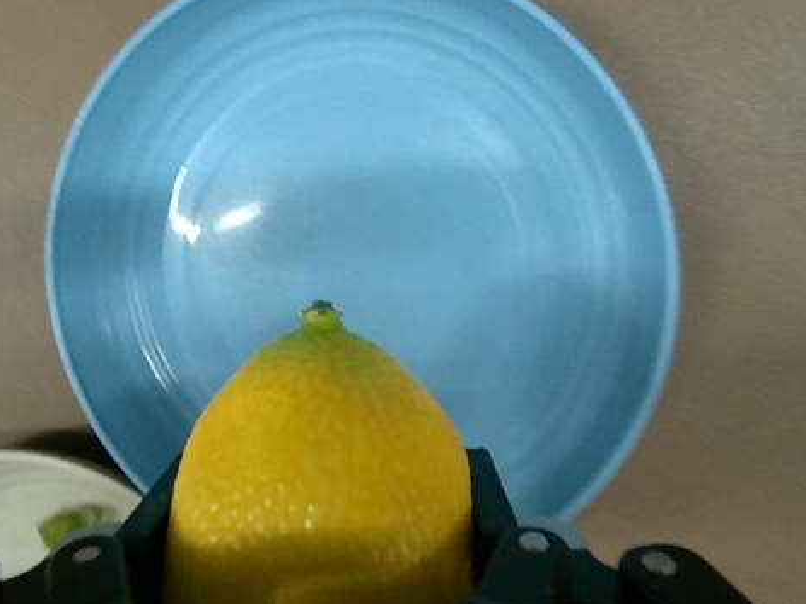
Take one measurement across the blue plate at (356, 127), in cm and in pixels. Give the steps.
Actual size ≈ 19.8 cm
Edges: (51, 202), (677, 246)
Size in pixels = sqrt((677 - 51)^2 + (246 - 202)^2) = 628 px
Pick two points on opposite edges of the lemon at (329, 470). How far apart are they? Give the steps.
Actual size ≈ 5.5 cm
Edges: (178, 470), (467, 470)
Size in pixels = 467 - 178 = 289 px
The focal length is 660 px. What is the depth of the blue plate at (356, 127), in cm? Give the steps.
Depth = focal length * actual size / size in pixels = 660 * 19.8 / 628 = 20.8 cm
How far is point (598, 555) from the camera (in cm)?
21.9
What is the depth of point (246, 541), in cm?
10.6
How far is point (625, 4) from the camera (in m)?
0.20
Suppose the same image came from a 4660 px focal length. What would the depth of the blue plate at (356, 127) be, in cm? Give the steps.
Depth = focal length * actual size / size in pixels = 4660 * 19.8 / 628 = 146.9 cm
